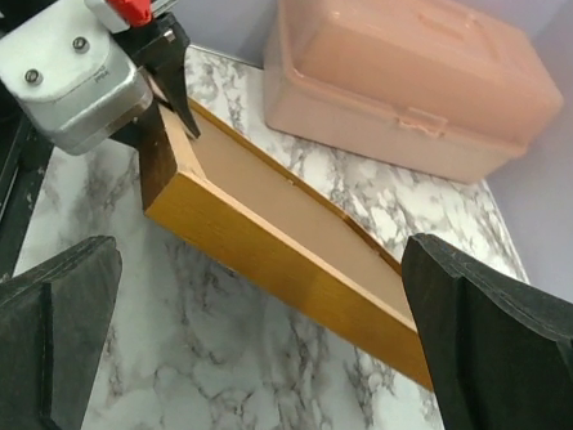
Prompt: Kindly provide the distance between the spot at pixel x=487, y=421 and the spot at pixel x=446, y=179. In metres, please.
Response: ~0.812 metres

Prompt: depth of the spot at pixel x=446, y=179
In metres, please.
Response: It's 0.867 metres away.

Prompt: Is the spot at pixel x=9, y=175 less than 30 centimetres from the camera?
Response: No

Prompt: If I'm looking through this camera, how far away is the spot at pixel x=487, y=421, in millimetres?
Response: Depth: 96 millimetres.

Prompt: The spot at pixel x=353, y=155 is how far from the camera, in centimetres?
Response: Somewhere near 80.1 centimetres.

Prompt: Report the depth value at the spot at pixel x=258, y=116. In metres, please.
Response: About 0.760 metres.

